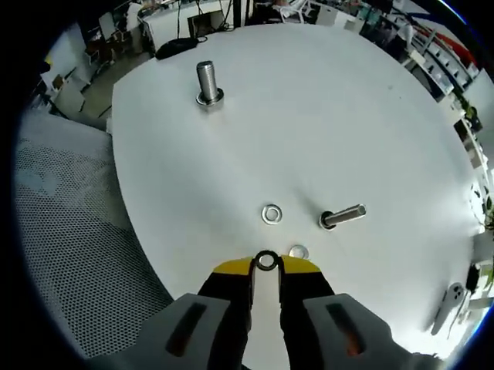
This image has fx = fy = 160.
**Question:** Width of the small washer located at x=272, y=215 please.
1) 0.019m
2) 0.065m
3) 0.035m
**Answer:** 1

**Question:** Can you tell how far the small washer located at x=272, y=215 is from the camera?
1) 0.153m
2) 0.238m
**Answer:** 1

